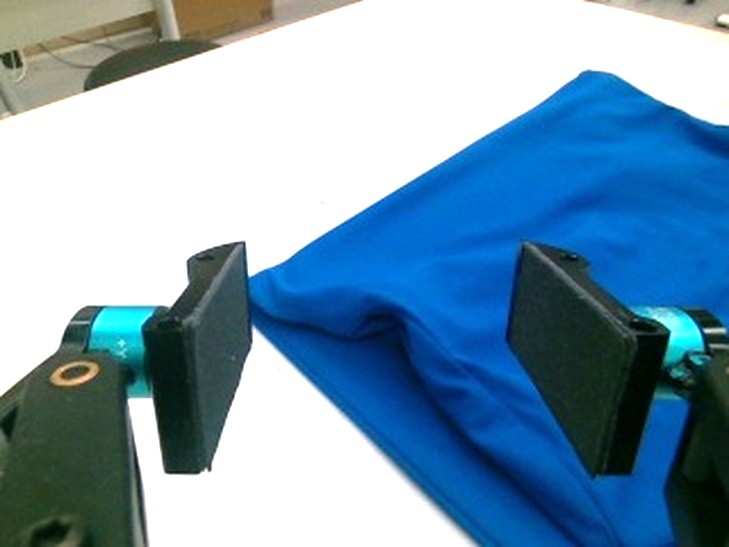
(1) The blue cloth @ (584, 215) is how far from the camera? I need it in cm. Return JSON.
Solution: {"result_cm": 28.4}
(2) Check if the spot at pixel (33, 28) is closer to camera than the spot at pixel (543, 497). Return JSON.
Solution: {"result": false}
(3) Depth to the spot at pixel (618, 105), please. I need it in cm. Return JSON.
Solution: {"result_cm": 35.9}
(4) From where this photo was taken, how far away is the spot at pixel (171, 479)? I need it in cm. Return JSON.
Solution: {"result_cm": 16.8}
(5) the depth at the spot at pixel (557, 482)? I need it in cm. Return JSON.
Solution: {"result_cm": 16.8}
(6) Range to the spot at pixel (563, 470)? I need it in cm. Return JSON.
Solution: {"result_cm": 17.0}
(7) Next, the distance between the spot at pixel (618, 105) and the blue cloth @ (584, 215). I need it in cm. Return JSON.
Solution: {"result_cm": 12.8}
